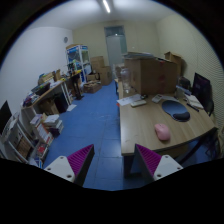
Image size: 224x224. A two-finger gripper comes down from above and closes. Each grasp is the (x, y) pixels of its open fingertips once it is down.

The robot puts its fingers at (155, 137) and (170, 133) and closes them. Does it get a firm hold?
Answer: Yes

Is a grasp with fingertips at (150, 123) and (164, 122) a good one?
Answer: No

